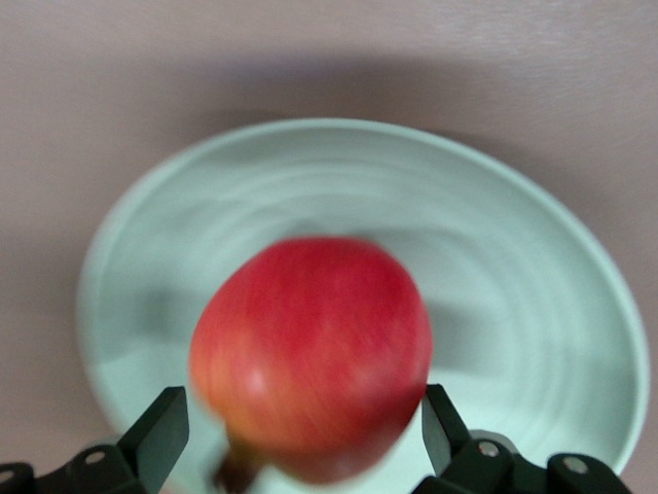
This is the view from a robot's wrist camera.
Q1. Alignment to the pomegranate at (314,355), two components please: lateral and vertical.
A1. 0.5 centimeters right; 3.2 centimeters up

